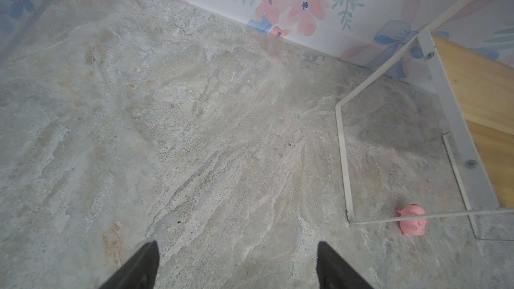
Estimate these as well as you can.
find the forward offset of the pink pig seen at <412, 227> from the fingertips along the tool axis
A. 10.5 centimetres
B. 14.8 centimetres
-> B
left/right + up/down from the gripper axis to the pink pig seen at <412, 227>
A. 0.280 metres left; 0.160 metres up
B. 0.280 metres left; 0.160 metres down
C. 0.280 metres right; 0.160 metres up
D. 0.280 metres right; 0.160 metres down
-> D
